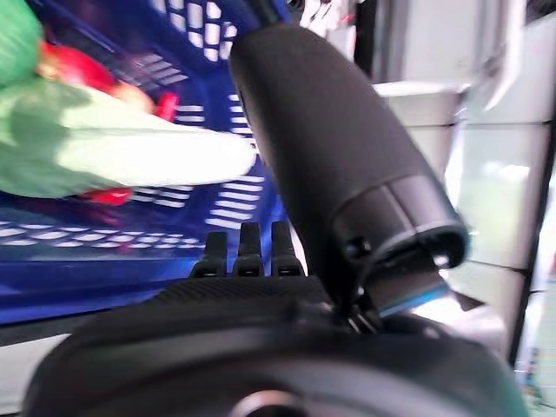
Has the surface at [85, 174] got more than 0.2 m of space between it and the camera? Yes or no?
Yes.
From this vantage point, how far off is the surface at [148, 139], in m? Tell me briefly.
The camera is separated from the surface at [148, 139] by 0.303 m.
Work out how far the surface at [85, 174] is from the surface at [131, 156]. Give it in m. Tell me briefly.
The real-world distance between the surface at [85, 174] and the surface at [131, 156] is approximately 0.048 m.
